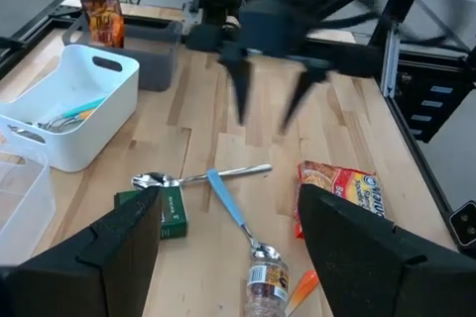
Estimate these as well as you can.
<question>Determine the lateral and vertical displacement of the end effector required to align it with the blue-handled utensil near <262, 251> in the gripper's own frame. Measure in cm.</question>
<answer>6 to the right, then 19 down</answer>
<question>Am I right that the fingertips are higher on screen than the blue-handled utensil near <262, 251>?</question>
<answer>yes</answer>
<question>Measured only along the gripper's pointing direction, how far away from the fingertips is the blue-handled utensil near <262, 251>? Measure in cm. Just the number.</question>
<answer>21</answer>
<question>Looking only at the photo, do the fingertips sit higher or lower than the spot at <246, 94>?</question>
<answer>lower</answer>
